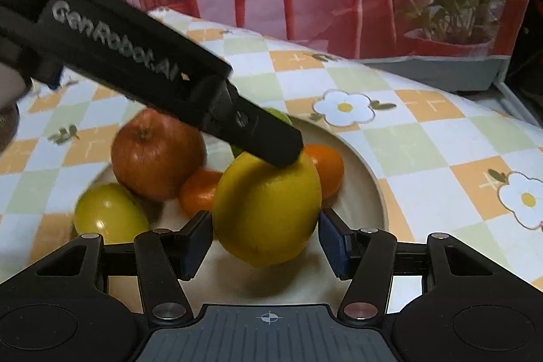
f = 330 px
Would panning the wrist camera slightly right bring the yellow fruit at pixel (107, 211) nearer the image centre?
=> no
If I tell a helper to swap the yellow fruit at pixel (107, 211) with the lemon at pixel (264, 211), in which direction would they carry the yellow fruit at pixel (107, 211) across the image, right or left?
=> right
